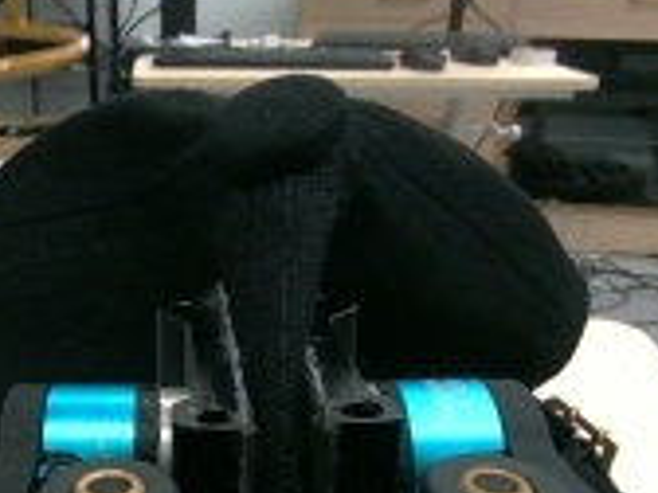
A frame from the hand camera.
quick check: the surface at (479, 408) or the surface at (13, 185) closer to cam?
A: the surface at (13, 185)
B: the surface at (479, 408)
B
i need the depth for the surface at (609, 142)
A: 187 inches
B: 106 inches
B
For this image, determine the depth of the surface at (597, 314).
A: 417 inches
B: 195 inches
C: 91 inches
C
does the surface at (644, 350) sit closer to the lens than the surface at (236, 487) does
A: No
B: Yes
A
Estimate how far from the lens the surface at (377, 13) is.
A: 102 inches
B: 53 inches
A
